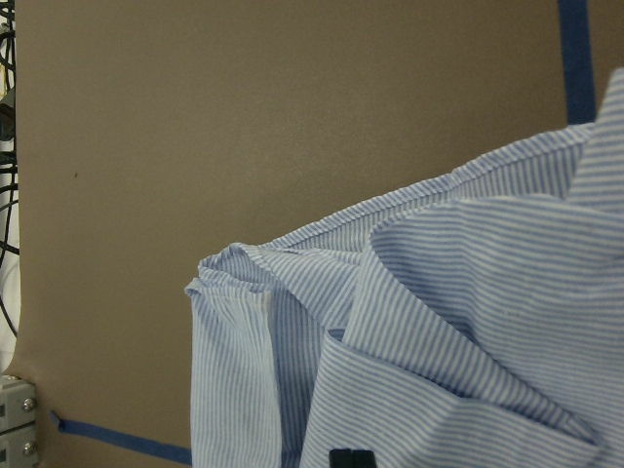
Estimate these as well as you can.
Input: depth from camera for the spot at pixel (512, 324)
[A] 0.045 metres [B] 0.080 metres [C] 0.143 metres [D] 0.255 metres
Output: C
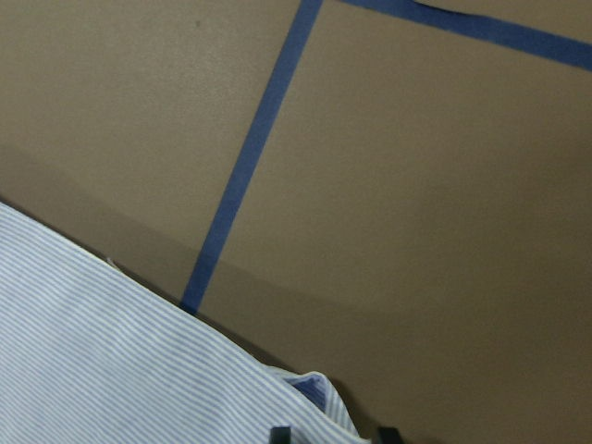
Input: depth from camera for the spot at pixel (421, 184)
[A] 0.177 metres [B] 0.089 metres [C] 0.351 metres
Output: A
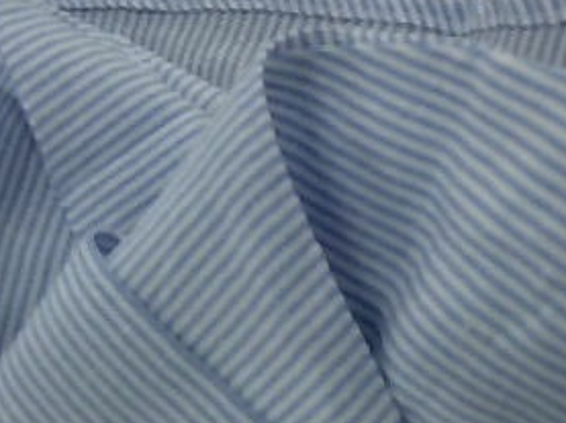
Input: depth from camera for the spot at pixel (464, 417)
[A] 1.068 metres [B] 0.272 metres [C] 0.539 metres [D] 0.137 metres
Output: D
